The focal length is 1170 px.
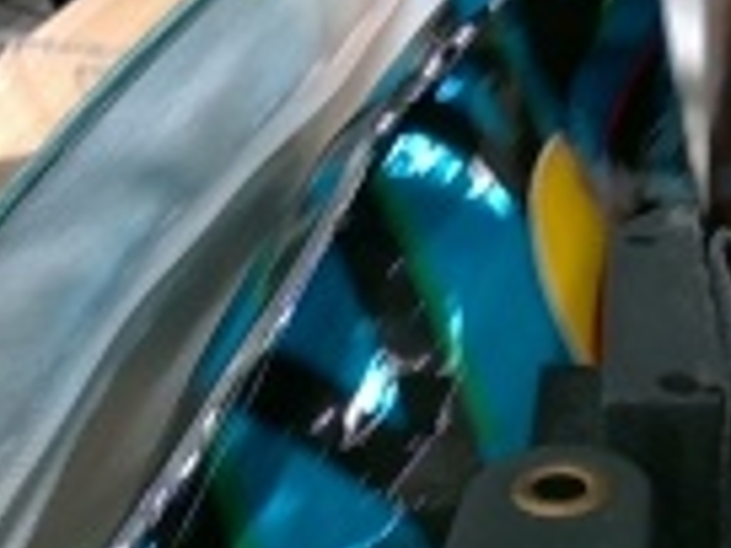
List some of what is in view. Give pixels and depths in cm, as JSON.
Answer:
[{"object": "blue packet", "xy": [405, 357], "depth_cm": 13.6}]

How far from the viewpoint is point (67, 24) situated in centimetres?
63.6

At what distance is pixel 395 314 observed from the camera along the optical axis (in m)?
0.139

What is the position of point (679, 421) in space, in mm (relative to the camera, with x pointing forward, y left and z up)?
(77, -21, -10)

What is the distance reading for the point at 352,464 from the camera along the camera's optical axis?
0.126 meters

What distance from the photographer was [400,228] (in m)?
0.145

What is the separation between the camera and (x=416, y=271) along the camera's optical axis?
0.468 feet

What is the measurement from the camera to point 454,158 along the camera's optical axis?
15.7cm

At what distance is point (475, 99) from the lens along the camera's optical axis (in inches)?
6.43

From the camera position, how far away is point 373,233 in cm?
14.5

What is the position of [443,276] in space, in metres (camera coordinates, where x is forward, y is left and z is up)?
(0.145, -0.010, 0.000)
